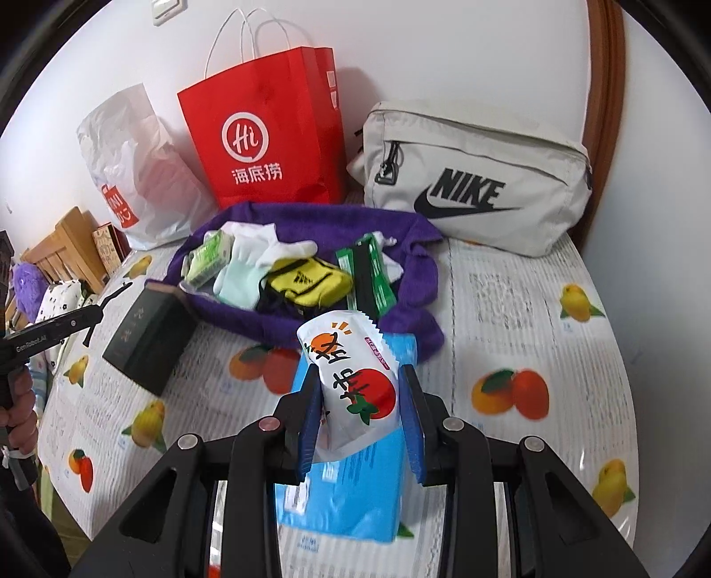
The surface at column 173, row 314 has a depth from the camera of 26 centimeters.
Of the two, the surface at column 371, row 422 and the surface at column 423, row 448, the farther is the surface at column 371, row 422.
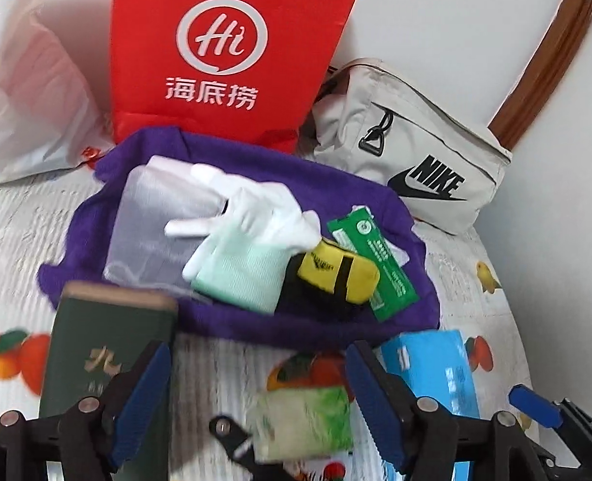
The surface at column 269, row 195 has a depth from the camera of 26 centimeters.
Of the two, the surface at column 89, row 284 and the surface at column 322, row 27, the farther is the surface at column 322, row 27.
